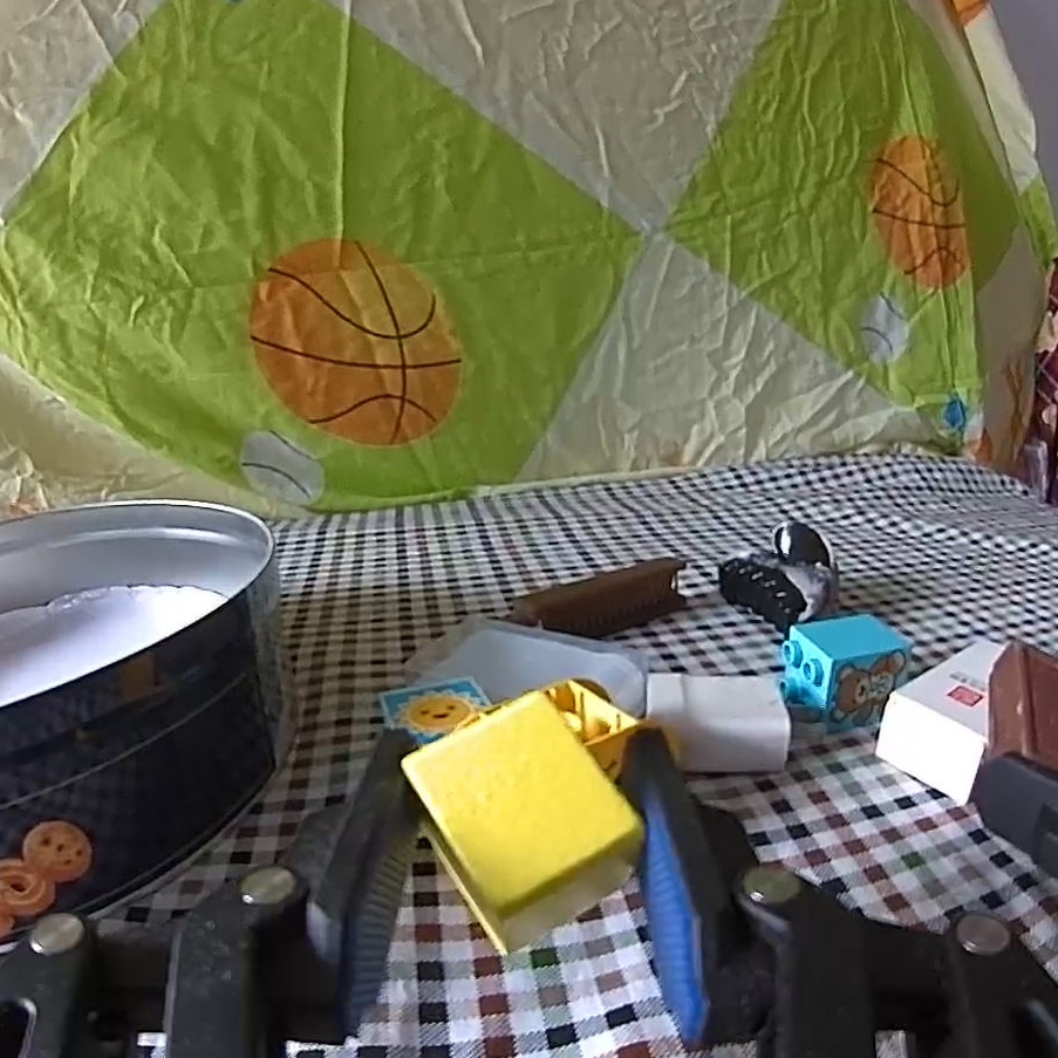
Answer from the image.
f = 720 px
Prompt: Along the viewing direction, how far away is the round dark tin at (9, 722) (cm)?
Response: 14 cm.

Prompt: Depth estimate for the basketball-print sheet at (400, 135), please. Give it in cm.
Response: 45 cm.

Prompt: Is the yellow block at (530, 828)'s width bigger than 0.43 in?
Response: Yes.

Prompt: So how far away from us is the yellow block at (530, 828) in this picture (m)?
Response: 0.09 m.

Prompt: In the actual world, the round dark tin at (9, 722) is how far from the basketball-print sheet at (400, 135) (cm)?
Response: 47 cm.

